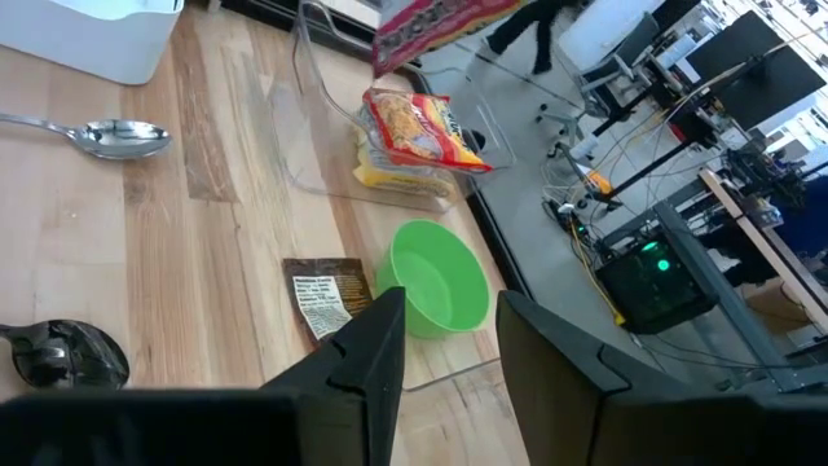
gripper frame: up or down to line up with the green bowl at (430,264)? Down.
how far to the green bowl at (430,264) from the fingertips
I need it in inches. About 13.7 in.
